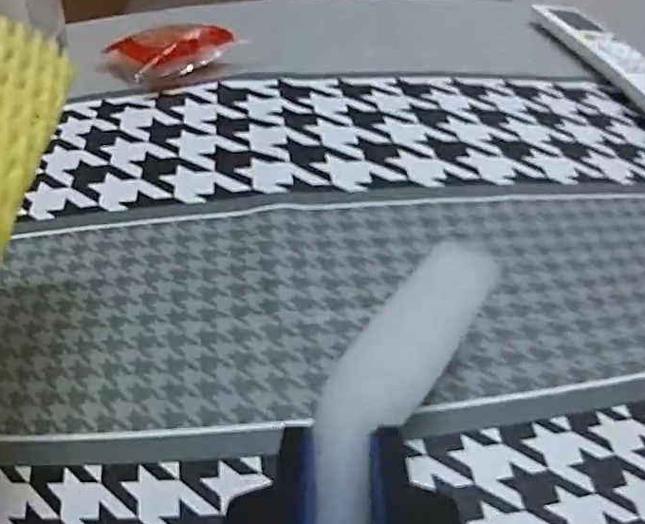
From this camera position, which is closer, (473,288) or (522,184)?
(473,288)

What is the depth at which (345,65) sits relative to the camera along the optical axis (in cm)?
36.1

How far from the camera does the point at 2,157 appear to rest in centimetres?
12.9

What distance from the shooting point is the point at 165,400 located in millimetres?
178

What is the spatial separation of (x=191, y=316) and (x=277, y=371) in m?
0.04

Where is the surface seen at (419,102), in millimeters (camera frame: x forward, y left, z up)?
(324, -56, 93)

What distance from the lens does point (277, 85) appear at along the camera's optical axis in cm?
33.6

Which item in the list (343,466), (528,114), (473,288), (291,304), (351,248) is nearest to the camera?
(343,466)

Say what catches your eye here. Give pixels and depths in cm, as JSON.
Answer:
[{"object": "remote", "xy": [624, 65], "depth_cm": 34.8}, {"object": "white foam stick", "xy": [406, 330], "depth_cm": 14.5}]

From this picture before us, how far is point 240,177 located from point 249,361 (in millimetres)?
106

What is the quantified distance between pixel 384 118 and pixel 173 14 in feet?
0.80

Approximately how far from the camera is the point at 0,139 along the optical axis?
13.1 centimetres

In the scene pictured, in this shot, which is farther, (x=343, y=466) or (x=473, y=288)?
(x=473, y=288)

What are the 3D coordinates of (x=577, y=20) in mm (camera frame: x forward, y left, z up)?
(411, -204, 199)

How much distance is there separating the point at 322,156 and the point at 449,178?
62mm

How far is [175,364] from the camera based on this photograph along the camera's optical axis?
188 millimetres

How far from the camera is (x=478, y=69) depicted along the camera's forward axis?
362 millimetres

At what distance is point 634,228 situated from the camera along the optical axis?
0.24m
